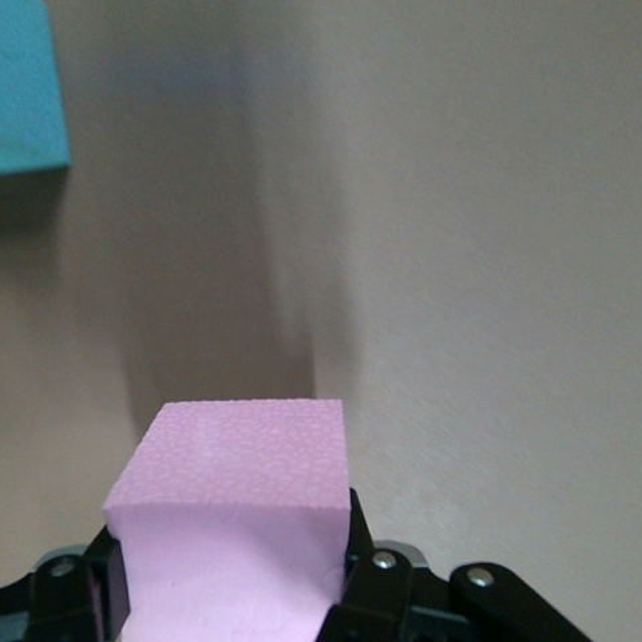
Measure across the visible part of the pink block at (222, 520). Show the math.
Actual size ≈ 5.7 cm
Edges: (107, 520), (348, 520)
Size in pixels = 348 - 107 = 241 px
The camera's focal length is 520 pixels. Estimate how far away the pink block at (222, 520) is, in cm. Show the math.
Distance = focal length * actual size / size in pixels = 520 * 5.7 / 241 = 12.3 cm
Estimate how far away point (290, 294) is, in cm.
20.4
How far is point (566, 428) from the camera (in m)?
0.206
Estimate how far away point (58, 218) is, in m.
0.204
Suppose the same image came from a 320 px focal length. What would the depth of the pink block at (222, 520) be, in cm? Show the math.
Distance = focal length * actual size / size in pixels = 320 * 5.7 / 241 = 7.6 cm
